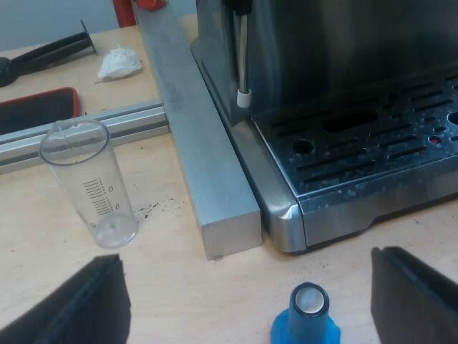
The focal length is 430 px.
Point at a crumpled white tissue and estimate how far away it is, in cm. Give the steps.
Pixel: (117, 62)
Edge pixels: (99, 67), (139, 57)
Size in pixels = √((139 - 99)² + (67 - 57)²) = 41 px
Actual size ≈ 5.4 cm
Distance = focal length × actual size / size in pixels = 430 × 5.4 / 41 = 56.6 cm
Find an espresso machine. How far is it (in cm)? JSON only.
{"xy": [371, 144], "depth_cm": 38.6}
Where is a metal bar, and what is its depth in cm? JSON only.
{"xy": [197, 136], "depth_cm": 41.8}
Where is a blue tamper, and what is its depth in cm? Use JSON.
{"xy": [308, 319], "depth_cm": 27.1}
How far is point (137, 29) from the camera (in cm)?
67.1
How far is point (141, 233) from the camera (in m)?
0.407
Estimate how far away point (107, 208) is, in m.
0.358
